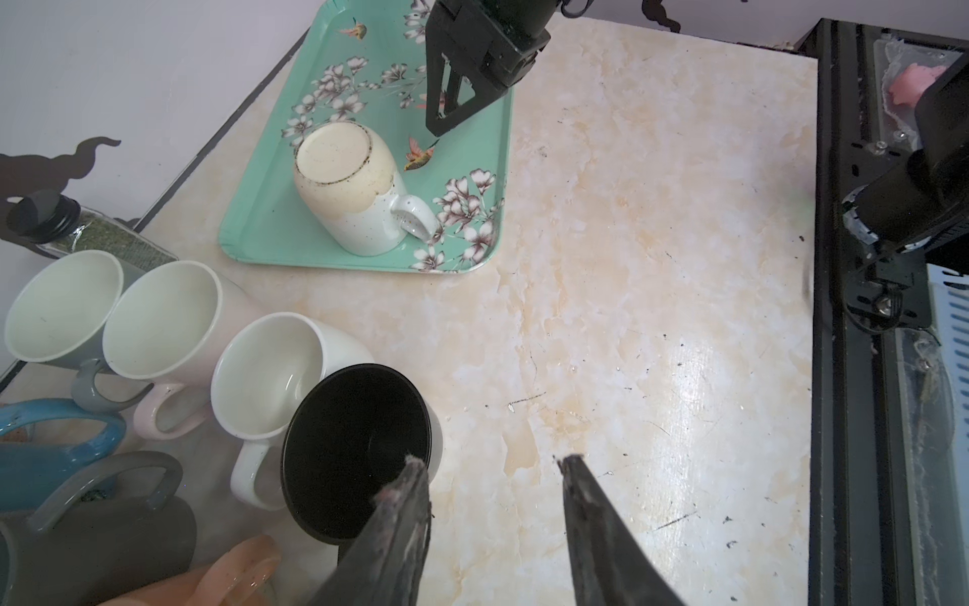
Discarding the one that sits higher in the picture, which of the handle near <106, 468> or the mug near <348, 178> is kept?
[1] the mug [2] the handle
[2]
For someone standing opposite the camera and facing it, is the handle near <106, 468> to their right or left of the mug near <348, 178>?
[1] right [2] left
[1]
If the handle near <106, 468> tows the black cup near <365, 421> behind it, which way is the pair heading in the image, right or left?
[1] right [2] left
[2]
